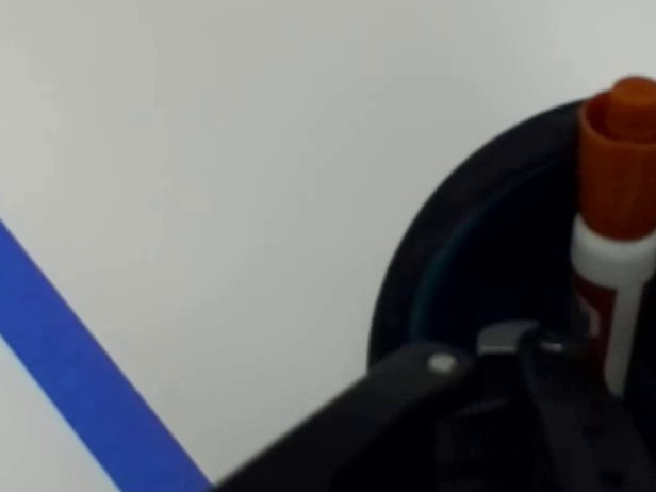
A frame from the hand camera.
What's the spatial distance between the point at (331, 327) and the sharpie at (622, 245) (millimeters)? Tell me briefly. The Euclidean distance from the point at (331, 327) to the sharpie at (622, 245) measures 121 mm.
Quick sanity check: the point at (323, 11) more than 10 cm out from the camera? Yes
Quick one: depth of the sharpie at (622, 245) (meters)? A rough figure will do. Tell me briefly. Relative to the camera, the sharpie at (622, 245) sits at a depth of 0.13 m.
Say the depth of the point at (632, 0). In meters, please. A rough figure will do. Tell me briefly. Measured from the camera, the point at (632, 0) is 0.22 m away.
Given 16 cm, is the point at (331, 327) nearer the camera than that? No
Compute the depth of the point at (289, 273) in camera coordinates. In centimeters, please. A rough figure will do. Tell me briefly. The point at (289, 273) has a depth from the camera of 25 cm.
